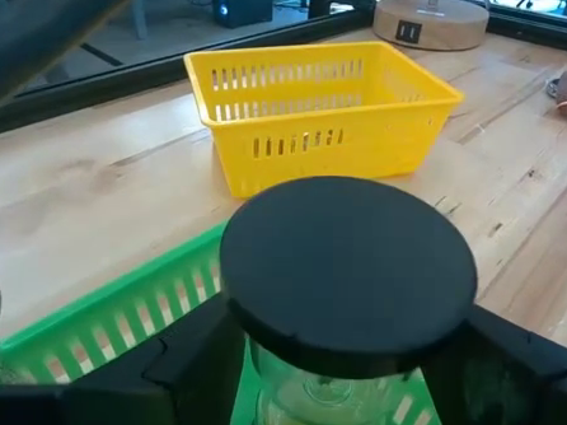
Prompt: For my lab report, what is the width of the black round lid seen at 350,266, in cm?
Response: 4.5cm

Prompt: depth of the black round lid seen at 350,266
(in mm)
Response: 74mm

